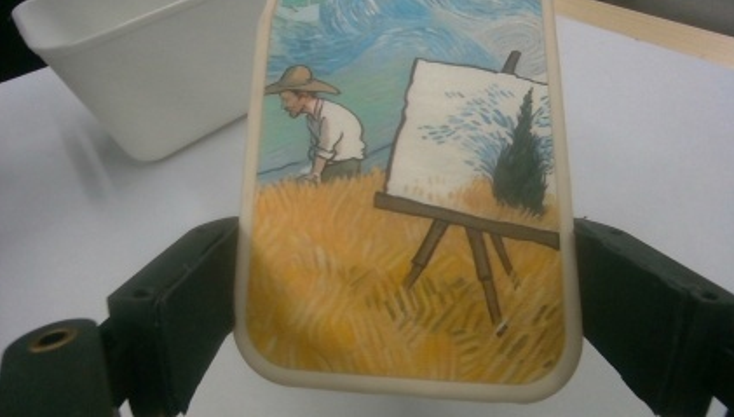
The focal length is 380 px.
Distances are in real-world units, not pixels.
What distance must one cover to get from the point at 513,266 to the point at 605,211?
177 mm

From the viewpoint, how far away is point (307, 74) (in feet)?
0.277

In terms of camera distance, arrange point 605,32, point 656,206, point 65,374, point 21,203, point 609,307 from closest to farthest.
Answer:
1. point 65,374
2. point 609,307
3. point 656,206
4. point 21,203
5. point 605,32

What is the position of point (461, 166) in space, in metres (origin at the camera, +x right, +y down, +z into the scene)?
(0.020, -0.009, 0.079)

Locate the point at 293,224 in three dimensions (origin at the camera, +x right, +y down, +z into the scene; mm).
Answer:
(-15, 3, 78)

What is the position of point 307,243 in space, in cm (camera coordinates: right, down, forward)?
(-1.2, 0.7, 7.7)

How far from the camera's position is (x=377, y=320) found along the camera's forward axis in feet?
0.256

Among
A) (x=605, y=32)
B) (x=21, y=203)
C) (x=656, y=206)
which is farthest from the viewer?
(x=605, y=32)

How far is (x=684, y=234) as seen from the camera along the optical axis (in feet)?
0.666

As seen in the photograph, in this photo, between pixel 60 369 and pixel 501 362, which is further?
pixel 501 362

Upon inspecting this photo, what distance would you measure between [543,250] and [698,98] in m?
0.290

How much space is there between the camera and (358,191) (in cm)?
7.9

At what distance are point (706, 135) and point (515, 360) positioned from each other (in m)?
0.267

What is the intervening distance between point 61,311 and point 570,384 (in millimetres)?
262

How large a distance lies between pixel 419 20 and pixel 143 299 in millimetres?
78

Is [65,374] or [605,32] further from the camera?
[605,32]

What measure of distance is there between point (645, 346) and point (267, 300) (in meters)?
0.071

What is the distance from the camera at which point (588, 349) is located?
171 millimetres

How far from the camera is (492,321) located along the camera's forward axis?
0.253ft

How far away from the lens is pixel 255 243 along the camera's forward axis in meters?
0.079

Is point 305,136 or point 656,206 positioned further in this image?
point 656,206

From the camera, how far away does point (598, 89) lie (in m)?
0.286

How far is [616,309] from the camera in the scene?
0.239 feet
